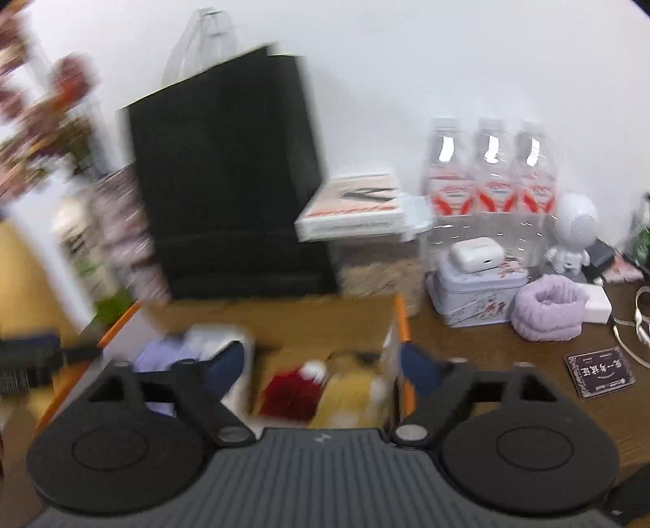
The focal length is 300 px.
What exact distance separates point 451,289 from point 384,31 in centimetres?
32.7

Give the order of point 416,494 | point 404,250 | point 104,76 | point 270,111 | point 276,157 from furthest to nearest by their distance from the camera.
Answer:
1. point 104,76
2. point 404,250
3. point 276,157
4. point 270,111
5. point 416,494

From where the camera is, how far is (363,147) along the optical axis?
14.74 inches

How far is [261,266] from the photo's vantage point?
1.196 feet

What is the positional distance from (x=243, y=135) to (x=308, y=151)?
0.078 meters

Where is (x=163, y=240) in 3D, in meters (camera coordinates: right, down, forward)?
(-0.226, -0.046, 0.381)

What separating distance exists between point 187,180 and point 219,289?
0.501 ft

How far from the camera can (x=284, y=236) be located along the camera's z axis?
1.099 ft

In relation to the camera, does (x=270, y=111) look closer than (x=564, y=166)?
Yes

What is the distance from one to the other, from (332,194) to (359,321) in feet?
0.463

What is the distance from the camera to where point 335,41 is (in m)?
0.304

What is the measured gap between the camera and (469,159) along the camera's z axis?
0.333m

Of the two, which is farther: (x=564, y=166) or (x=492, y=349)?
(x=564, y=166)

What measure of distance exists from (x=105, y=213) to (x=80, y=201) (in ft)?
0.238

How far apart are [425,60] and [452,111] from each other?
0.075 meters

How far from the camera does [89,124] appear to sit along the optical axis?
33.3cm

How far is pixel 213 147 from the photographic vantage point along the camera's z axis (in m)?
0.300

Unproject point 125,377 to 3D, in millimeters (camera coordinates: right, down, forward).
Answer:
(-59, 31, 71)

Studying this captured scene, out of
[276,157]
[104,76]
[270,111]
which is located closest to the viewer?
[270,111]

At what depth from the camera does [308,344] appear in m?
0.321

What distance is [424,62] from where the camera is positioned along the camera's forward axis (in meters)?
0.298

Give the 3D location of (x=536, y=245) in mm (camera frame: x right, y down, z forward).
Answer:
(292, -37, 344)
